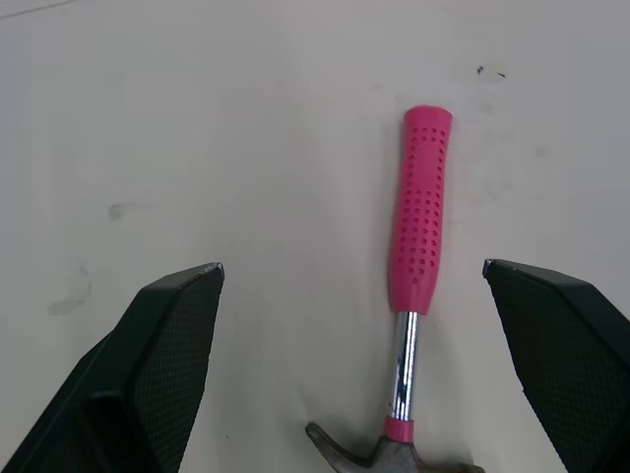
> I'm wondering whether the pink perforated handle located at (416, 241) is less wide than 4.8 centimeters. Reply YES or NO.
YES
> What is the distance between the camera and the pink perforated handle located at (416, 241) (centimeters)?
Roughly 16.3 centimeters from the viewpoint.
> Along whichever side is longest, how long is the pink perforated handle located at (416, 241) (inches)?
I'd guess 3.7 inches.
